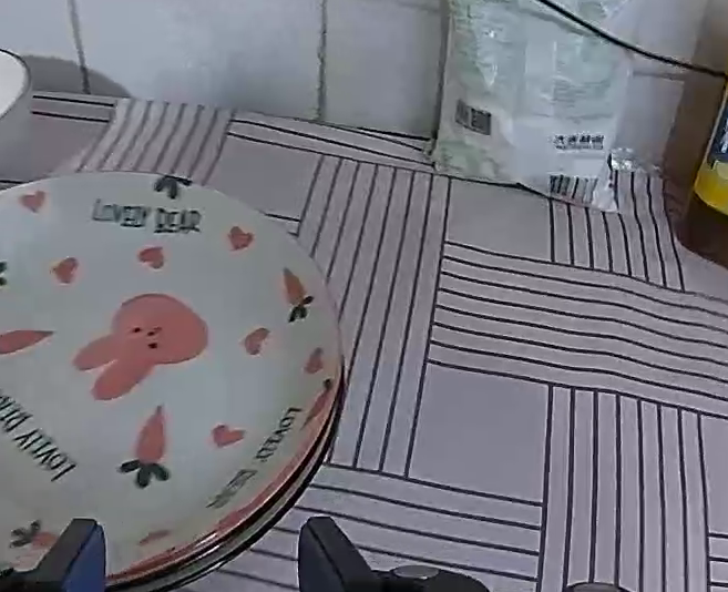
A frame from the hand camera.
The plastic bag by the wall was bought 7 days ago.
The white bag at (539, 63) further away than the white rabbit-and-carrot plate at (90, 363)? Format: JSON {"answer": true}
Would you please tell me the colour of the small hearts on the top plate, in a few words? Pinkish red
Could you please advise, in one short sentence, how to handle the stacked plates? Grip them gently by the rim and keep them level so they don't slip or chip.
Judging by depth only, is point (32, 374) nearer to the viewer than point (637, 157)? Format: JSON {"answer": true}
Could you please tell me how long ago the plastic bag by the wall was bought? 7 days ago
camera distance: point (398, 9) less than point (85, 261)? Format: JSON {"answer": false}
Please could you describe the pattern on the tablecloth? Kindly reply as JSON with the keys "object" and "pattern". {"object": "tablecloth", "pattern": "dark parallel lines in blocks running in different directions, with plain squares between them"}
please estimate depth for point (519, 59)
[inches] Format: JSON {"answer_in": 14.8}
